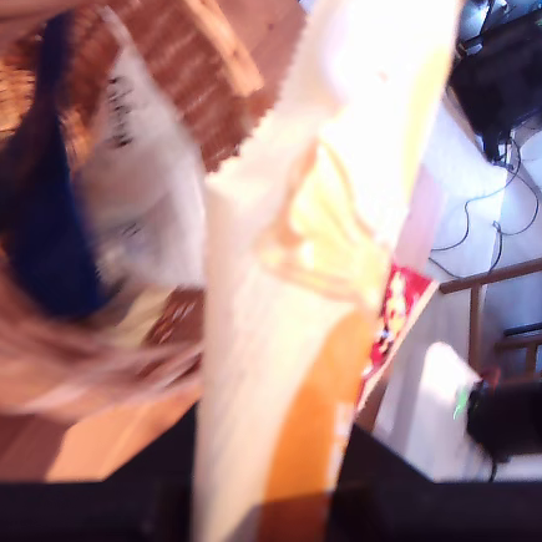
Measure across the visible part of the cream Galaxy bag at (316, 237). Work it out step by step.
Actual size ≈ 2.6 cm
Opposite edges: (207, 208), (390, 258)
Size in pixels = sqrt((390 - 207)^2 + (258 - 208)^2) = 190 px
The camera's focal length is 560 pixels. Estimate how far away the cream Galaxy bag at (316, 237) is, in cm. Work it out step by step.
Depth = focal length * actual size / size in pixels = 560 * 2.6 / 190 = 7.7 cm
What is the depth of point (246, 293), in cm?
7.3
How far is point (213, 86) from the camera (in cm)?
28.4
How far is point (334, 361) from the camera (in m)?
0.07
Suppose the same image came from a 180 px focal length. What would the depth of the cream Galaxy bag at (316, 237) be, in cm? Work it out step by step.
Depth = focal length * actual size / size in pixels = 180 * 2.6 / 190 = 2.5 cm
